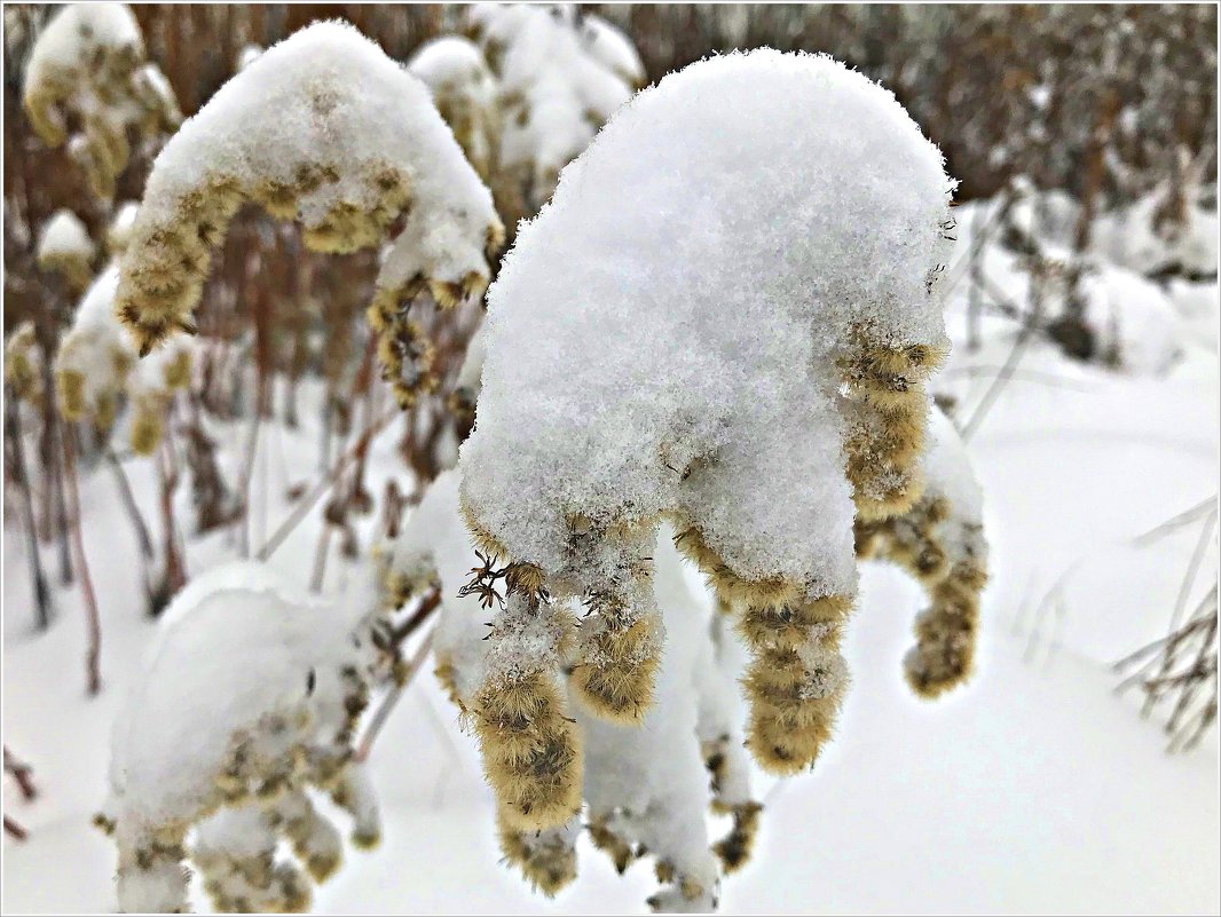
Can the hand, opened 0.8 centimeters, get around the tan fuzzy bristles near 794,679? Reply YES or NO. NO
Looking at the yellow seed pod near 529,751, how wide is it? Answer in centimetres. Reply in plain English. Maybe 1.8 centimeters.
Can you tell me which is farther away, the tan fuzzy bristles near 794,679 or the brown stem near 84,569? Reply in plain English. The brown stem, it's more distant.
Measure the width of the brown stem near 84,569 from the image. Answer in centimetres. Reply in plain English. Maybe 0.5 centimeters.
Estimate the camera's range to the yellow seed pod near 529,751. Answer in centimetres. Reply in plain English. It's roughly 18.2 centimeters from the lens.
